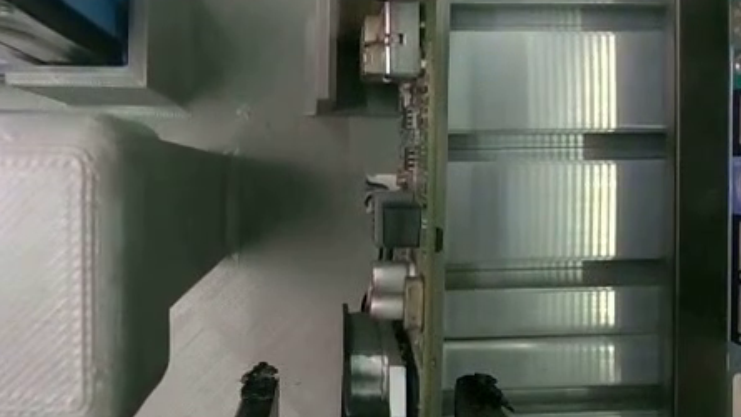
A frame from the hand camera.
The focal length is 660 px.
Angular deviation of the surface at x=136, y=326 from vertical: 11°
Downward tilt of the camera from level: 82°
